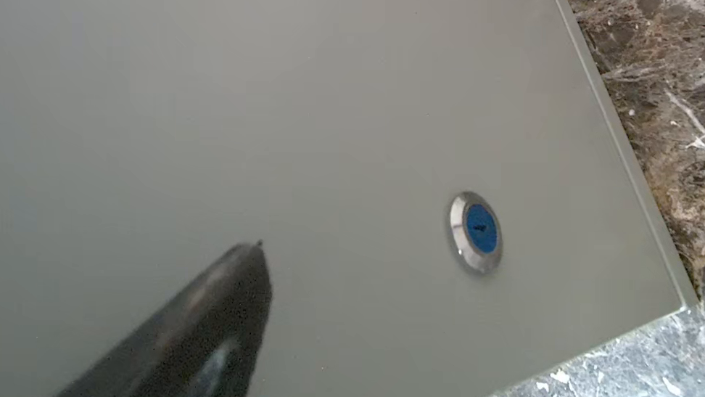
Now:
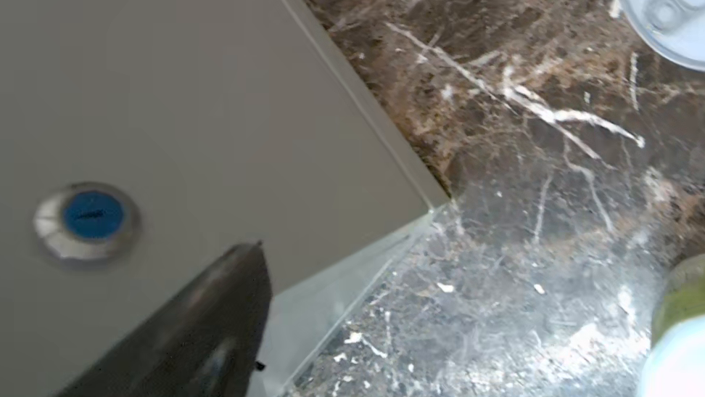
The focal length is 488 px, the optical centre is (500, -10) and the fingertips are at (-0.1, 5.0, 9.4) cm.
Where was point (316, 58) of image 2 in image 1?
[592, 102]
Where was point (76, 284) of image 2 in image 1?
[459, 287]
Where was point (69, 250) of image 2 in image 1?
[467, 255]
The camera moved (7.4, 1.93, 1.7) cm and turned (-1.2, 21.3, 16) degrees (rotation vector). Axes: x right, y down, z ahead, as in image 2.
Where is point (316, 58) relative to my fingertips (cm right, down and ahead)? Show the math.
Match in image 1: (592, 102)
Lens distortion: small
Without the rotation = (592, 102) rotated by (1.2, -21.3, -16) degrees = (437, 86)
Shift in x = 437 - 316 = 121 px
Pixels from centre = 437 - 500 = -63 px
Depth = (focal length · move right - pixels from centre · move ahead) / shift = (488 · 7.4 - (-63) · 1.7) / 121 = (3611.2 - (-107.1)) / 121 = 3718.3 / 121 = 30.7 cm
Right of the camera ≈ -11.6 cm
Down from the camera ≈ 4.0 cm
Offset = (right, down, depth) - fingertips = (-11.6, 4.0, 30.7) - (-0.1, 5.0, 9.4) = (-11.5, -1.0, 21.3) cm
If I closed now, would that point be between the fingertips? no
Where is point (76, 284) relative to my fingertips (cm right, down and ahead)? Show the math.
Match in image 1: (459, 287)
Lens distortion: small
Without the rotation = (459, 287) rotated by (1.2, -21.3, -16) degrees = (358, 320)
Shift in x = 358 - 76 = 282 px
Pixels from centre = 358 - 500 = -142 px
Depth = (focal length · move right - pixels from centre · move ahead) / shift = (488 · 7.4 - (-142) · 1.7) / 282 = (3611.2 - (-241.4)) / 282 = 3852.6 / 282 = 13.7 cm
Right of the camera ≈ -11.9 cm
Down from the camera ≈ 7.8 cm
Offset = (right, down, depth) - fingertips = (-11.9, 7.8, 13.7) - (-0.1, 5.0, 9.4) = (-11.8, 2.8, 4.3) cm
If I closed now, would that point be between the fingertips? no
